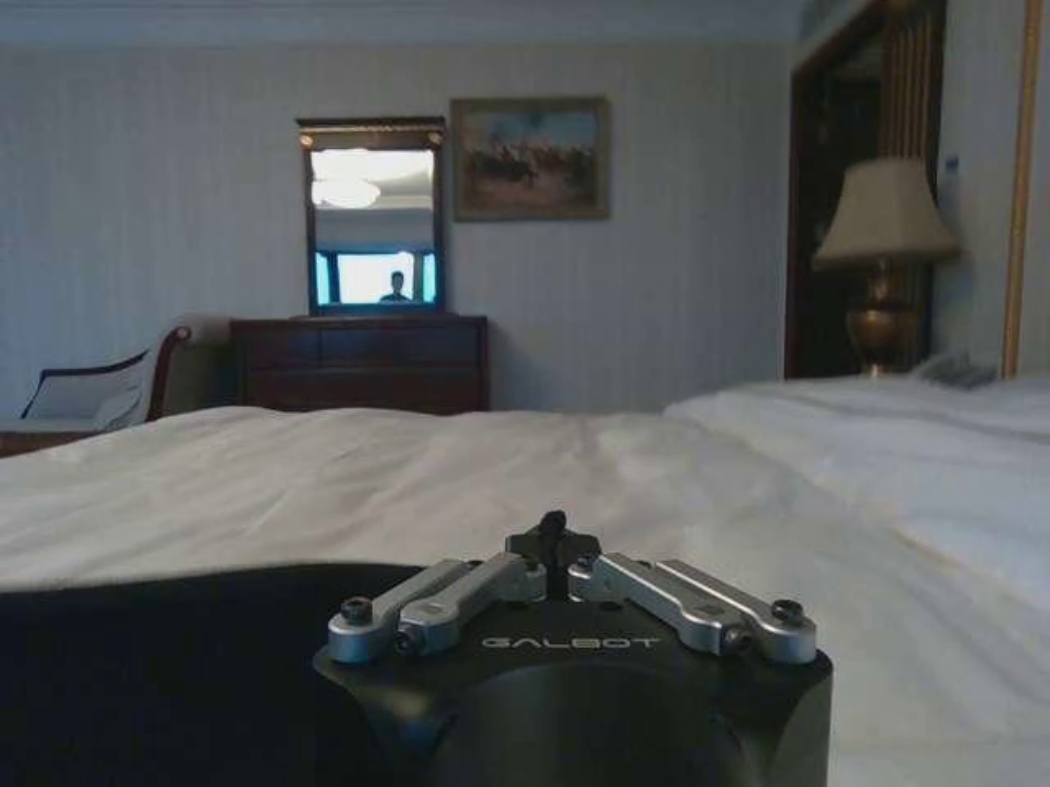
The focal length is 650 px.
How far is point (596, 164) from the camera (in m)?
3.31
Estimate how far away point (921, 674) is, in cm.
32.8
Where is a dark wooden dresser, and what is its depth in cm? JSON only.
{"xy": [399, 361], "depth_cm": 288.5}
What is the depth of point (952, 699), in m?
0.31
